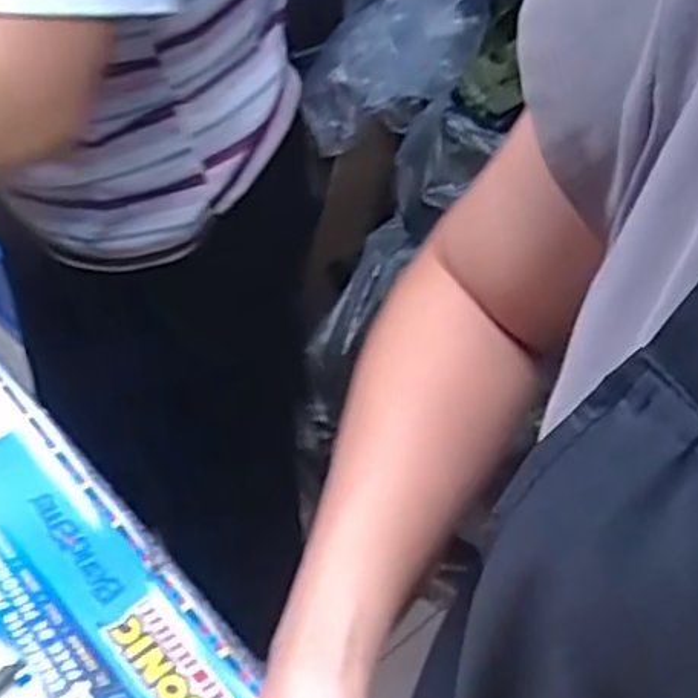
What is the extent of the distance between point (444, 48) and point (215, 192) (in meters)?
0.68

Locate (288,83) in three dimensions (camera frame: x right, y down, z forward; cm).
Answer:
(-4.8, -21.2, 74.1)

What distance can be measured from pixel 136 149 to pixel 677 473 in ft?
1.86

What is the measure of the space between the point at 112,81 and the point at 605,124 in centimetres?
46.3

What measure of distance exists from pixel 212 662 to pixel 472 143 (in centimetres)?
70.4

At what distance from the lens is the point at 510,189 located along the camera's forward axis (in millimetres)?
360

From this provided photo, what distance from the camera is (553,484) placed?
0.813 ft

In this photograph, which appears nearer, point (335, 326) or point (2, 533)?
point (2, 533)

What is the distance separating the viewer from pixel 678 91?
0.25 metres

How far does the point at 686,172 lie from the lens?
237mm

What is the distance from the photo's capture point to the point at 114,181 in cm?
71.1

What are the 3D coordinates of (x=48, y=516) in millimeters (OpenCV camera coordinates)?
(-203, 113, 632)

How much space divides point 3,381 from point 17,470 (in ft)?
0.28

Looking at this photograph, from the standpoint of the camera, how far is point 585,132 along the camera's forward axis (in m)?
0.29

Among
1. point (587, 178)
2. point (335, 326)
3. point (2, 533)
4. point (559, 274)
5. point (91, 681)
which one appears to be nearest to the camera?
point (587, 178)

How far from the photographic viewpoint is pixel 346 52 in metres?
1.27

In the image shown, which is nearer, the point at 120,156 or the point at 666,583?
the point at 666,583

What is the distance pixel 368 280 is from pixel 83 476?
1.892 ft

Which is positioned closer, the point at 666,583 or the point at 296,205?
the point at 666,583

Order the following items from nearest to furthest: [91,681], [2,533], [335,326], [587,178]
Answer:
1. [587,178]
2. [91,681]
3. [2,533]
4. [335,326]

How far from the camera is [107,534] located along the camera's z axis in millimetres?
625

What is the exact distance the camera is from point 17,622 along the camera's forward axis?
0.58m

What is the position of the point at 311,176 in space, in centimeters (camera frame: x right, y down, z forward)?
(-5.4, -24.8, 133.6)
